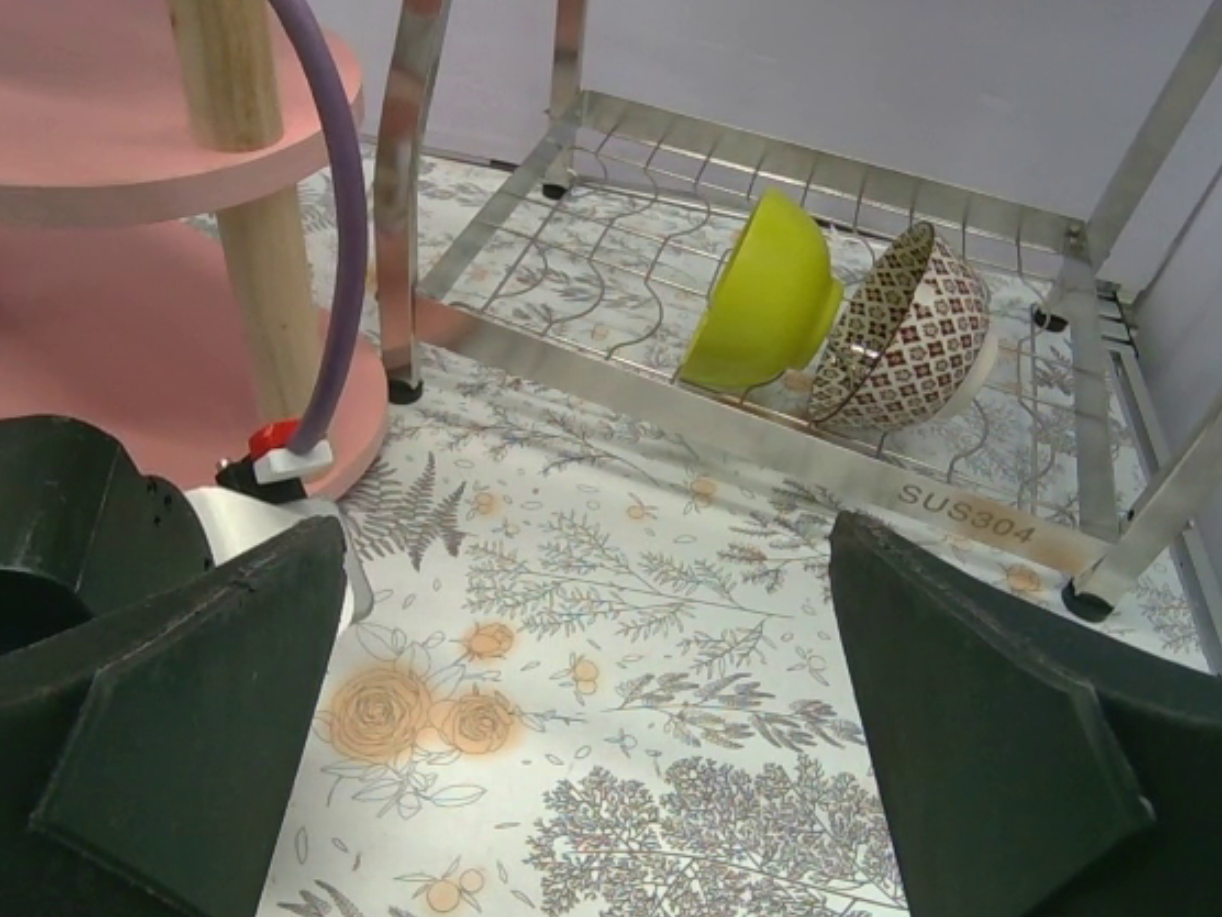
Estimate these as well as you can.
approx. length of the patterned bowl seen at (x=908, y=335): 0.095 metres
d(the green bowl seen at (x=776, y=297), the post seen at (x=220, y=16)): 0.262 metres
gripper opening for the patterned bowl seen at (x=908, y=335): 0.067 metres
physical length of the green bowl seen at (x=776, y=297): 0.095 metres
